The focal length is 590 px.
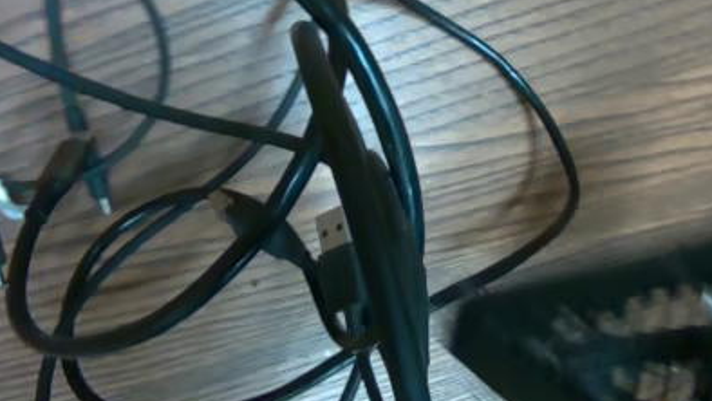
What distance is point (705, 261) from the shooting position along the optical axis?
4.23 inches

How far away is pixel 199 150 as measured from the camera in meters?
0.25

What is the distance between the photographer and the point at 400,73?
0.26 meters

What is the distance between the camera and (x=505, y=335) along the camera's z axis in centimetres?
13.4

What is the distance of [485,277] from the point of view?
0.28 m

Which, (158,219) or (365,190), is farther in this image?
(158,219)

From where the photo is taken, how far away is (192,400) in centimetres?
26.2

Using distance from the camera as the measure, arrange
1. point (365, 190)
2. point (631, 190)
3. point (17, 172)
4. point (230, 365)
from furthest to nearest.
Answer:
1. point (631, 190)
2. point (230, 365)
3. point (17, 172)
4. point (365, 190)

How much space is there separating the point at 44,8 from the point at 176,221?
91 mm

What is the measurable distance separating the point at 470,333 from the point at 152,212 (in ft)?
0.52

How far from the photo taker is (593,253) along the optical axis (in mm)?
285

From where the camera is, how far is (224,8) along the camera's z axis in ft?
0.81

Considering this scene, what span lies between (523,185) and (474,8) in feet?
0.27

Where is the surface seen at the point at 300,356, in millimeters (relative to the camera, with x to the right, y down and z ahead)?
(-24, 71, 267)

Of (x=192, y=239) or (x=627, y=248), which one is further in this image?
(x=627, y=248)

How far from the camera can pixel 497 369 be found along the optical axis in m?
0.13

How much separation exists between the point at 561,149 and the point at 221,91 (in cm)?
15.5

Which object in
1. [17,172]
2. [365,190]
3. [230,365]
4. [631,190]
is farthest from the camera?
[631,190]

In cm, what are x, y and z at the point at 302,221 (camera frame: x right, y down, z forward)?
(-2.2, 0.9, 26.0)

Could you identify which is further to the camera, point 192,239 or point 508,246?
point 508,246

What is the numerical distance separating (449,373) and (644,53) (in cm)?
18.4

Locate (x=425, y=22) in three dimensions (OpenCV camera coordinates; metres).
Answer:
(0.031, -0.077, 0.260)

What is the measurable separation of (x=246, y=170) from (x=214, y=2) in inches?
2.63
